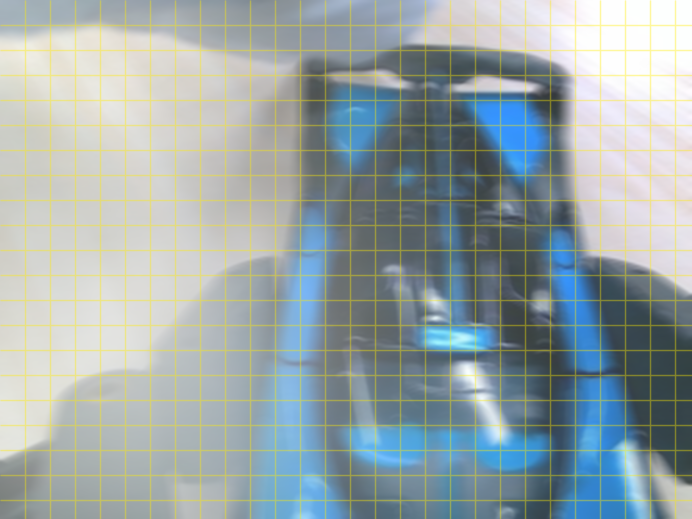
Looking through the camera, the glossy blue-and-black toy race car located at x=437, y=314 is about 3 inches away.
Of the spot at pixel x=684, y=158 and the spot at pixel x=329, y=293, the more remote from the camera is the spot at pixel x=684, y=158.
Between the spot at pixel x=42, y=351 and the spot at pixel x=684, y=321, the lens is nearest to the spot at pixel x=684, y=321.
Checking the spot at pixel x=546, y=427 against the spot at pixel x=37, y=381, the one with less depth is the spot at pixel x=546, y=427.
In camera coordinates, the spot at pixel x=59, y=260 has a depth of 5 inches.
